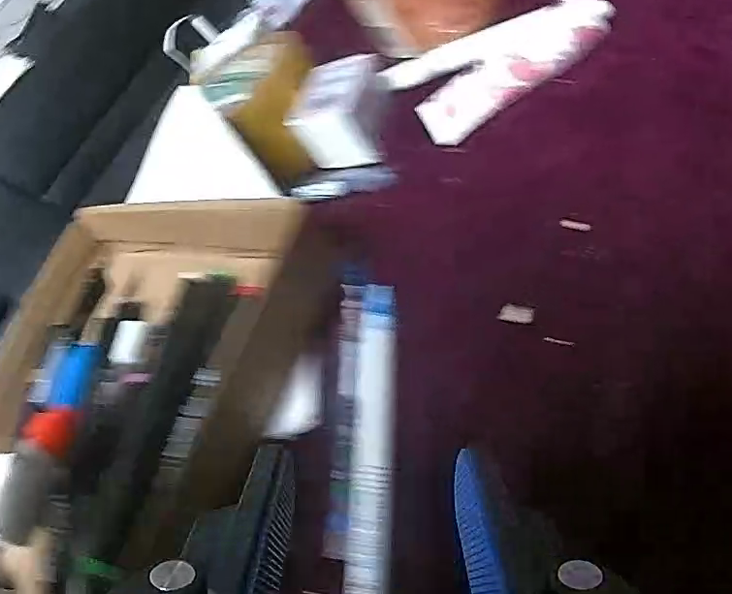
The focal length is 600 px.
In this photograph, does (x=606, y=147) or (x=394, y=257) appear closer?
(x=606, y=147)

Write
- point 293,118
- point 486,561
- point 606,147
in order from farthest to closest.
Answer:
point 293,118, point 606,147, point 486,561

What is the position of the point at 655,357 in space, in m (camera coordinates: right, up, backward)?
(0.085, -0.017, -0.161)

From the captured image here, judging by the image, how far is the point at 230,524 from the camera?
88 mm

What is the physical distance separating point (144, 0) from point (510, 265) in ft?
4.054

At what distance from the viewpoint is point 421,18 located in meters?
0.284

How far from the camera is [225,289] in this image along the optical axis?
0.261m

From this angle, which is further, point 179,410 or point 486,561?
point 179,410

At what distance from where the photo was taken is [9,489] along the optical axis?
0.225 metres

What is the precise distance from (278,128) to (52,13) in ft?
3.789

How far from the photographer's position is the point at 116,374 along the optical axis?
26.0 centimetres

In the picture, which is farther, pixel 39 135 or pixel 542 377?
pixel 39 135

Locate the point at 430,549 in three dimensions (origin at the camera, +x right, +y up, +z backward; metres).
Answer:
(0.019, -0.075, -0.165)

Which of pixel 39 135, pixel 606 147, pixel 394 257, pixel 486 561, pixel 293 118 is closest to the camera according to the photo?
pixel 486 561

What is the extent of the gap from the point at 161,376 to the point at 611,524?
0.177 meters

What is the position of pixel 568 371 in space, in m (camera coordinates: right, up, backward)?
(0.062, -0.023, -0.174)

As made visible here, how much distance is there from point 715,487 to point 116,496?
19.6cm

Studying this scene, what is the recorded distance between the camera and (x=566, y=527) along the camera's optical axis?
149 mm

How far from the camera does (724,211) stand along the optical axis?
0.171 meters

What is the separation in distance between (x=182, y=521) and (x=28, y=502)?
0.330 feet

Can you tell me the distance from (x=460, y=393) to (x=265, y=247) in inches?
4.53

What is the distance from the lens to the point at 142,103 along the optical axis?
111.8cm

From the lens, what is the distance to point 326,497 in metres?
0.196
